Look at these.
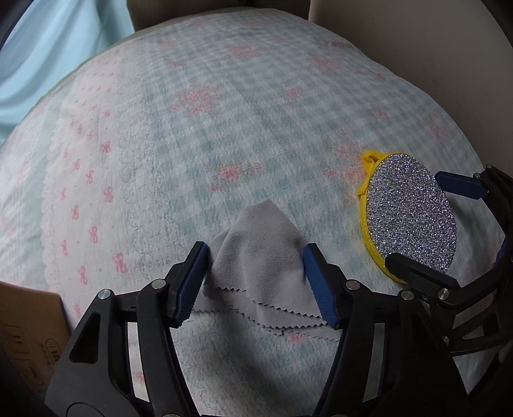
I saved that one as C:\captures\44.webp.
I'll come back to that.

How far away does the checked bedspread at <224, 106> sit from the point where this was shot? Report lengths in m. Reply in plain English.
The z-distance from the camera to the checked bedspread at <224, 106> is 0.169 meters.

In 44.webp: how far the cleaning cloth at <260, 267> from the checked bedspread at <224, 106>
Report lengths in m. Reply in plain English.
distance from the cleaning cloth at <260, 267> to the checked bedspread at <224, 106> is roughly 0.141 meters

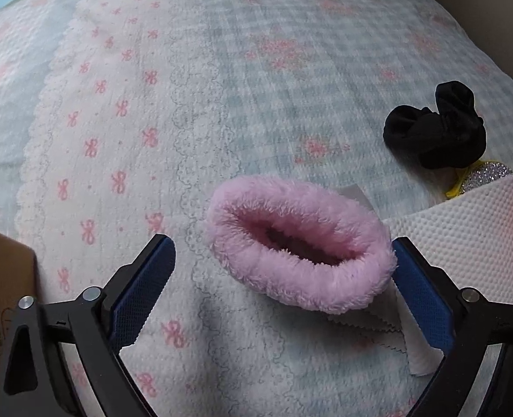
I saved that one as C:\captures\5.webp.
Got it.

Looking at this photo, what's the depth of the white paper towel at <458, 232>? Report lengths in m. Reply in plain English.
The distance between the camera and the white paper towel at <458, 232> comes out to 0.127 meters.

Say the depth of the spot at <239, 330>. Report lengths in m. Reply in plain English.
The distance between the lens and the spot at <239, 330> is 0.129 meters.

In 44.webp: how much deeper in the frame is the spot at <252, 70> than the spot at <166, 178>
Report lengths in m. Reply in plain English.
The range offset of the spot at <252, 70> beyond the spot at <166, 178> is 0.057 meters.

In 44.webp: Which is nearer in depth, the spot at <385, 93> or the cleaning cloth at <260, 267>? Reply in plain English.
Weighing the spot at <385, 93> against the cleaning cloth at <260, 267> for camera distance, the nearer is the cleaning cloth at <260, 267>.

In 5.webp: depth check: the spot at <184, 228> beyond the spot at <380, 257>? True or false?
true

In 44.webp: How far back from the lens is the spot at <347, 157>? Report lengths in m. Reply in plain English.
The depth of the spot at <347, 157> is 0.146 meters.

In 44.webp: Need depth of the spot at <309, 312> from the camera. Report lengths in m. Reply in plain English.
Looking through the camera, the spot at <309, 312> is about 0.098 meters away.

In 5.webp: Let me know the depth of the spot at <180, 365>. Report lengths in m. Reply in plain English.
The camera is separated from the spot at <180, 365> by 0.121 meters.

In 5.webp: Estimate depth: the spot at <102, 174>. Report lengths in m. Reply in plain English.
The estimated depth of the spot at <102, 174> from the camera is 0.157 meters.

